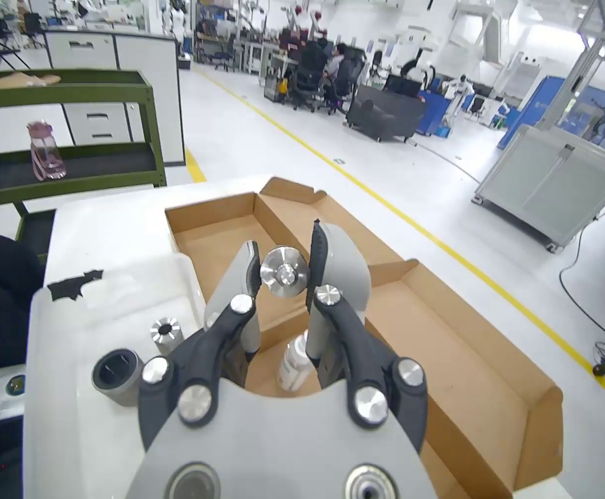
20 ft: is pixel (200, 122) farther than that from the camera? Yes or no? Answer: no
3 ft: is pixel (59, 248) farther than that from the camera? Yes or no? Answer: no
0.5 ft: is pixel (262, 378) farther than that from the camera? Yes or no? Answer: yes
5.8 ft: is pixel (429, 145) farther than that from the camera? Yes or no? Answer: yes
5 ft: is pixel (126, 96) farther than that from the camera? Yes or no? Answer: no
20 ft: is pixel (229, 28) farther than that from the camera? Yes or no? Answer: no
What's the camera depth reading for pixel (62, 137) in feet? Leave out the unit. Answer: 5.7
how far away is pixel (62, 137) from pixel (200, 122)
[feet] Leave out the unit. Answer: 4.1
